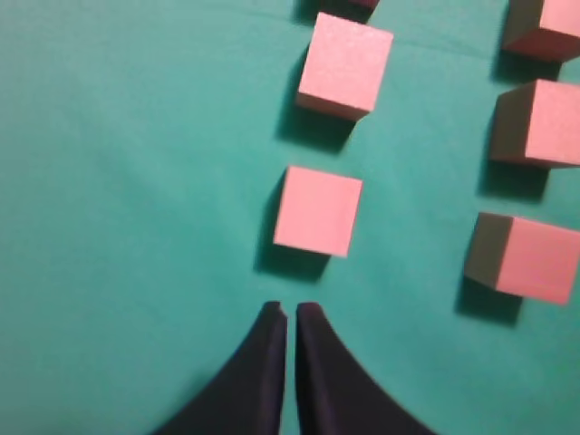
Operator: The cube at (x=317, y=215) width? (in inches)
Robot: Roughly 1.2 inches
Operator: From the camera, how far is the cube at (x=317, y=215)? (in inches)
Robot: Roughly 6.8 inches
